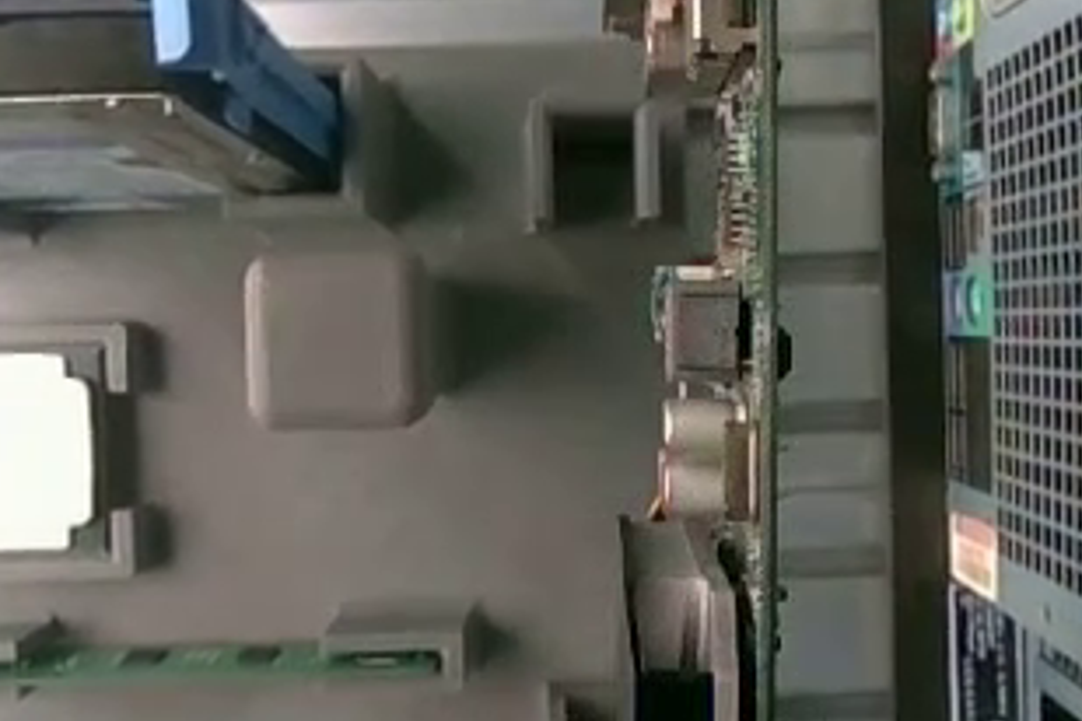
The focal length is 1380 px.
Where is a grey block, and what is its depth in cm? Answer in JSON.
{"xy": [337, 313], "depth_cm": 22.7}
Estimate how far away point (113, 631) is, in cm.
36.5
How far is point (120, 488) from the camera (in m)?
0.363
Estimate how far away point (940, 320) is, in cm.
36.0
